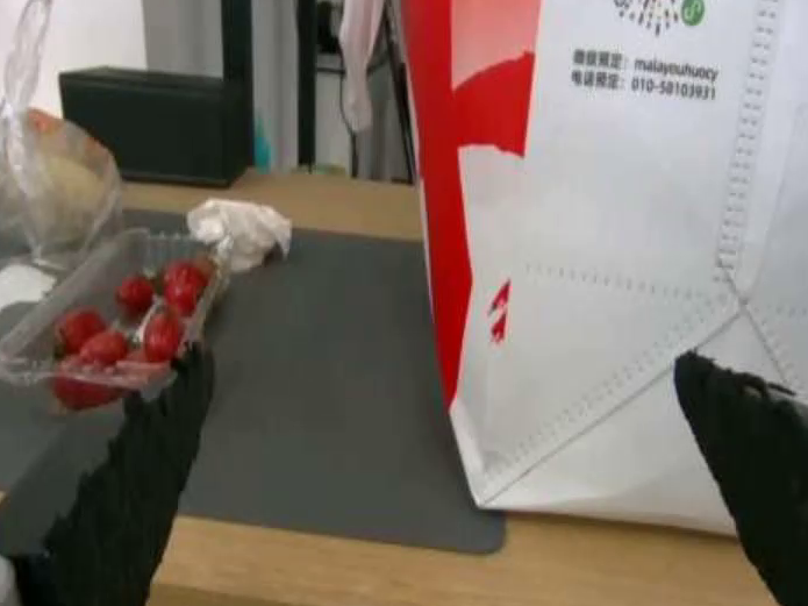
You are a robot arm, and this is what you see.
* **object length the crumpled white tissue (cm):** 9
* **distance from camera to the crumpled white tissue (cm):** 51
